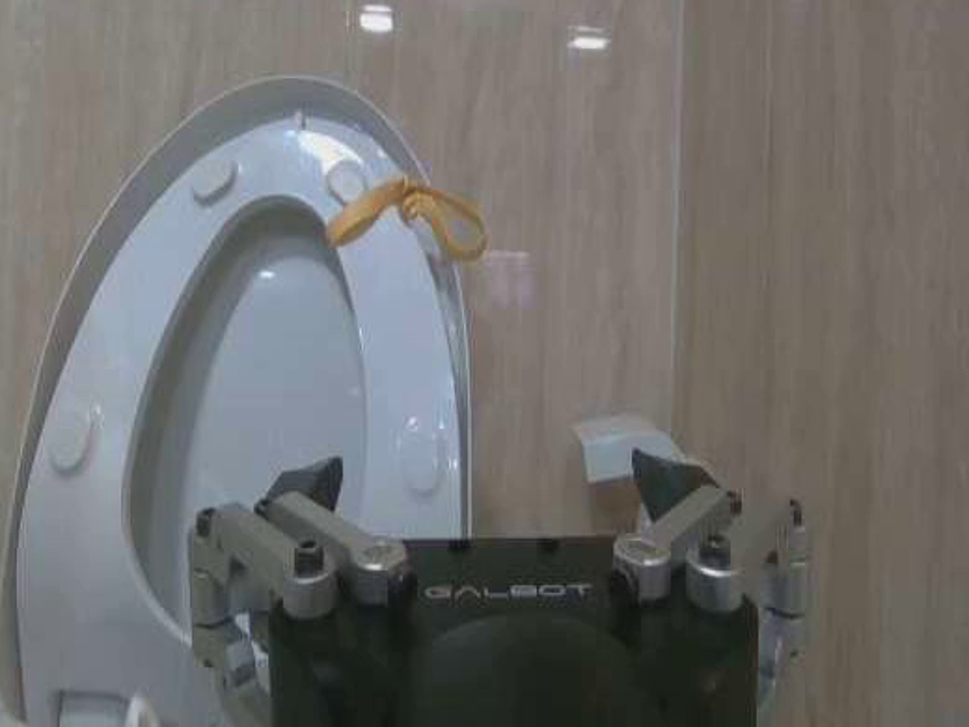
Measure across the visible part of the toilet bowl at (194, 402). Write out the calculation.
True span ≈ 37.5 cm
Opposite edges: (32, 402), (466, 402)
Span in pixels = 466 − 32 = 434 px
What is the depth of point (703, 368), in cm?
61.0
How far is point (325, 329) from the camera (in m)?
0.583
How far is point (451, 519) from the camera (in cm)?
47.7
